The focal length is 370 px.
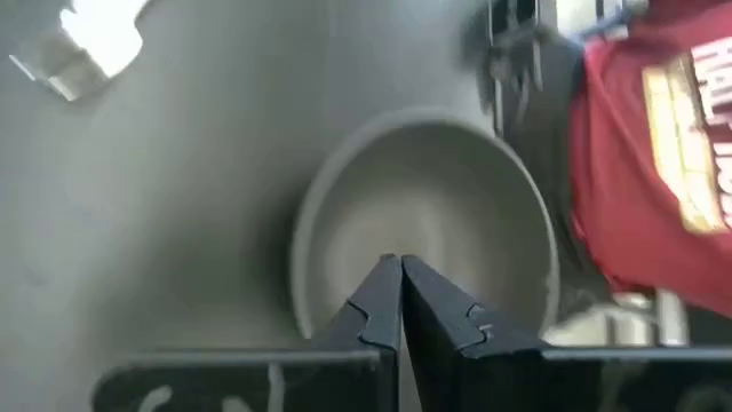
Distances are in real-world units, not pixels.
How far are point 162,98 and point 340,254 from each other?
13.0 cm

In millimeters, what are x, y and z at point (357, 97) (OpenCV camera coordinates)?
(-8, -78, 258)

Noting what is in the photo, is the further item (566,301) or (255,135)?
(566,301)

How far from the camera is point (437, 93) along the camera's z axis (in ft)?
0.959

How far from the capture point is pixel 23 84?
17.3 cm

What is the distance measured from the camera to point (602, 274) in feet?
2.211

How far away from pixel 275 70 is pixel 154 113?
75 millimetres

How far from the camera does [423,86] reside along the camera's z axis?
28.7 cm

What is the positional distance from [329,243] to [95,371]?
0.419 ft

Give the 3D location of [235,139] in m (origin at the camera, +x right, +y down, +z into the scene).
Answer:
(-0.078, -0.041, 0.216)

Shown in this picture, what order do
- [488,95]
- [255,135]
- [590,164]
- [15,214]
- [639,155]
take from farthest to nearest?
[590,164]
[639,155]
[488,95]
[255,135]
[15,214]

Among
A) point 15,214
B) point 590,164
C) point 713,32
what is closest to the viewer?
point 15,214

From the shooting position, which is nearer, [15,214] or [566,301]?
[15,214]

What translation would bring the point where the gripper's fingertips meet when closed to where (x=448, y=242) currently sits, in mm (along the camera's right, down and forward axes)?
(43, 3, 138)

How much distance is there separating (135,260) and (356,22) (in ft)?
0.684

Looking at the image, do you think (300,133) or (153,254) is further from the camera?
(300,133)

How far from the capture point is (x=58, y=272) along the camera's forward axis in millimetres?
171

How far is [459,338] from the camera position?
6.1 centimetres

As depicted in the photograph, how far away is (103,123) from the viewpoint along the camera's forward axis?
0.186 metres

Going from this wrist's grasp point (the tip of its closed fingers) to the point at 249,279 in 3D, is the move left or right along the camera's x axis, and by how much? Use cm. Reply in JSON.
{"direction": "left", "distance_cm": 7.8}

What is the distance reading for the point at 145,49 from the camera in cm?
19.8

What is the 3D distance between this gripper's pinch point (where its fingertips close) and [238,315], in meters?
0.134

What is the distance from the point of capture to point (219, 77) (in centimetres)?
21.5

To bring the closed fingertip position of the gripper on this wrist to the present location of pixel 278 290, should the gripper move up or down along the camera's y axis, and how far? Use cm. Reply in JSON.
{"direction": "down", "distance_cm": 2.8}

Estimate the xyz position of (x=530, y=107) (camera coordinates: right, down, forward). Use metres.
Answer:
(0.137, -0.087, 0.314)

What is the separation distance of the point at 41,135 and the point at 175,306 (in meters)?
0.103

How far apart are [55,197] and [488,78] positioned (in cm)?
31.2
